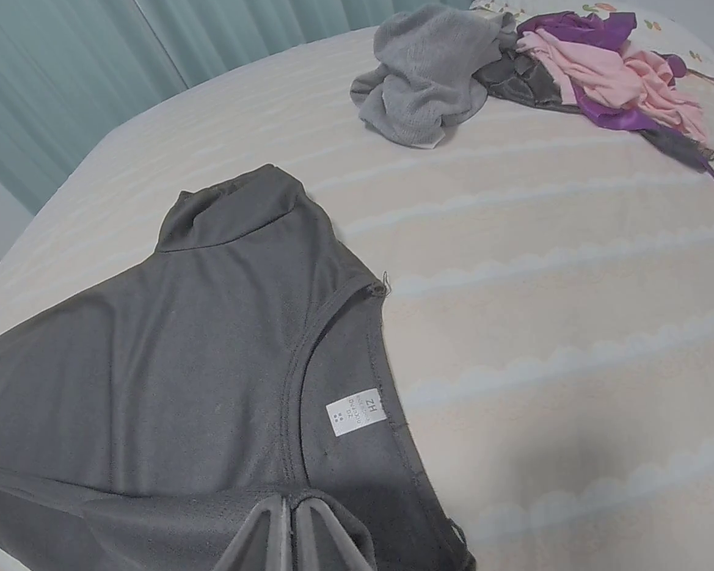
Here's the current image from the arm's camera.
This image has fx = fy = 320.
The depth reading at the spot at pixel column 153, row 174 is 49.5 centimetres.
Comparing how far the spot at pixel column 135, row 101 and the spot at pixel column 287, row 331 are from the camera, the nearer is the spot at pixel column 287, row 331.
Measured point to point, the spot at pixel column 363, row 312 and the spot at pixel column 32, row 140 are 241.7 centimetres apart.
